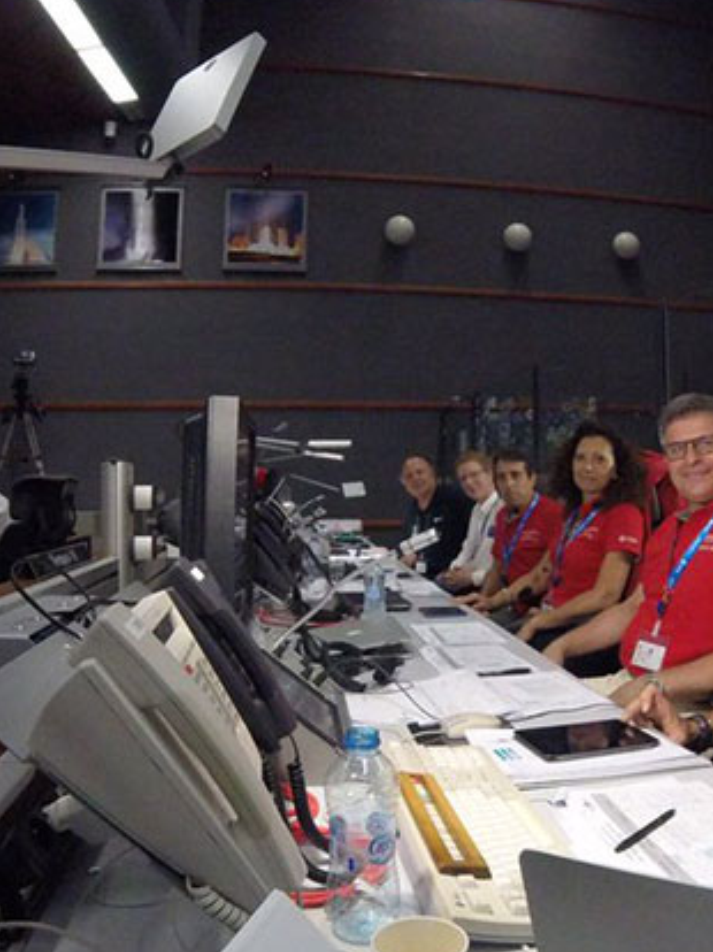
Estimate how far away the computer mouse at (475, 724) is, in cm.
156.7
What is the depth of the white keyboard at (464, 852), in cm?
102.8
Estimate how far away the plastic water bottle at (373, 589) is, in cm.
301.4
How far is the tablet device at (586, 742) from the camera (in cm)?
145.7
